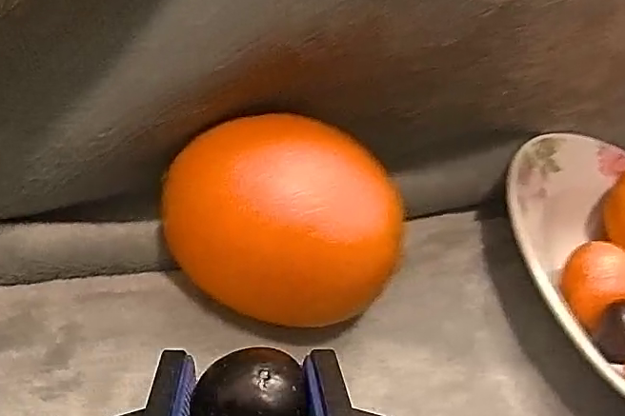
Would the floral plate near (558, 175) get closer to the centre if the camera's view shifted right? yes
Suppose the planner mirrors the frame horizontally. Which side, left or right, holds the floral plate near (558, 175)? left
